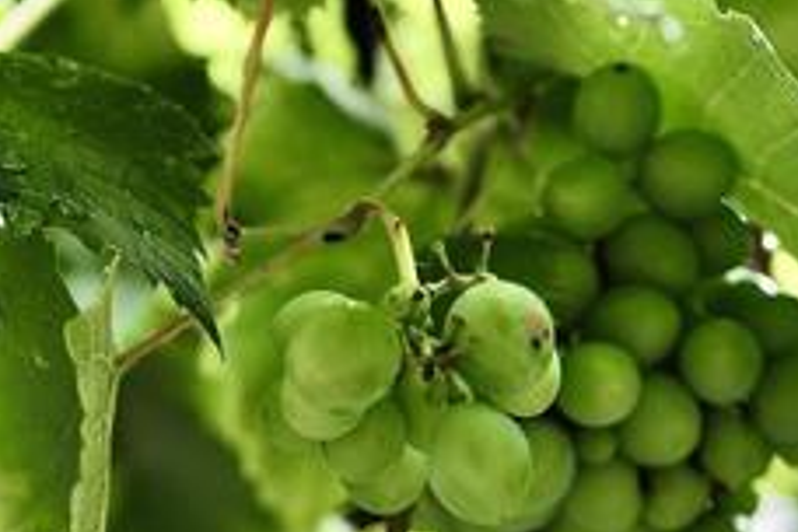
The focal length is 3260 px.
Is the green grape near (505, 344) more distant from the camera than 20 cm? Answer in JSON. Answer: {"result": true}
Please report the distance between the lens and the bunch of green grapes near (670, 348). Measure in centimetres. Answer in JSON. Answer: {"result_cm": 52.5}
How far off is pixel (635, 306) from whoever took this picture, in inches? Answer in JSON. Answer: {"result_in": 20.5}
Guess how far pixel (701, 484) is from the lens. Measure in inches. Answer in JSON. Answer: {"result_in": 21.2}
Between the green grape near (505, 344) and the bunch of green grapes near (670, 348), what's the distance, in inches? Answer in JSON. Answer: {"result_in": 2.3}
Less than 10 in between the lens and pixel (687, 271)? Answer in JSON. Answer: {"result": false}
